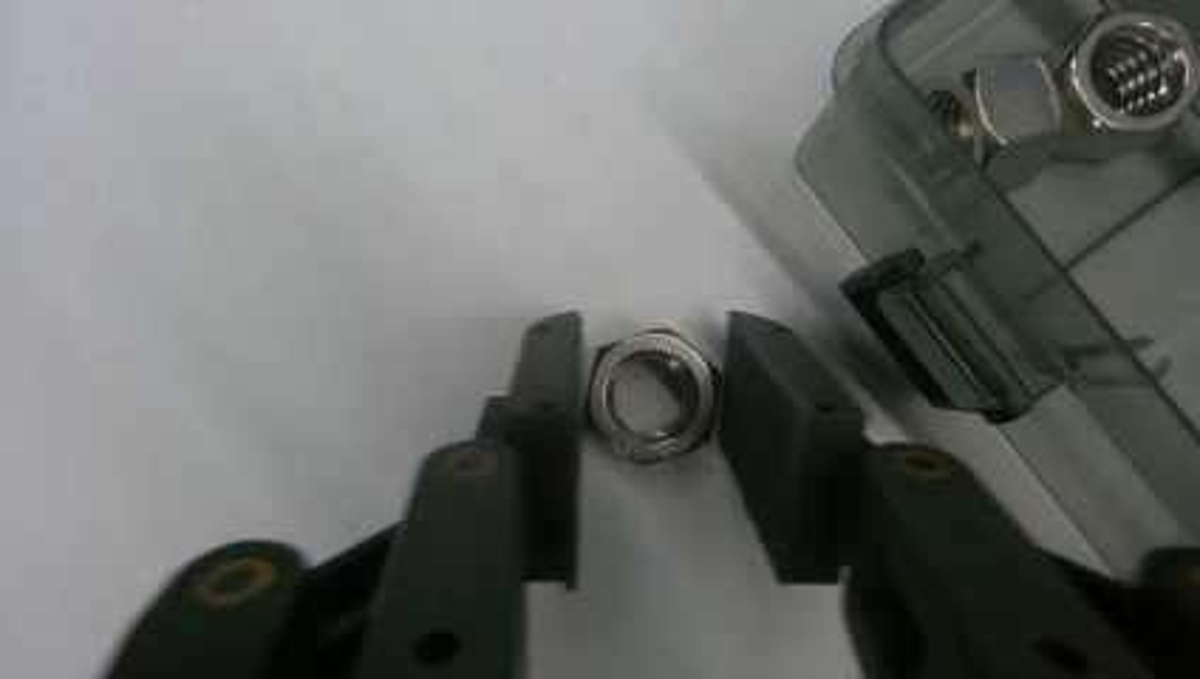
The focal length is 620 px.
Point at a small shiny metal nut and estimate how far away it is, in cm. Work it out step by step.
Location: (655, 346)
Endpoints: (655, 332), (655, 462)
Size in pixels = 462 - 332 = 130 px
Physical size: about 2.1 cm
Depth = focal length * physical size / size in pixels = 620 * 2.1 / 130 = 10.0 cm
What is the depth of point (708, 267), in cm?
11.3
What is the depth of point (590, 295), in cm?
11.3
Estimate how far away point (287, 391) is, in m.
0.112
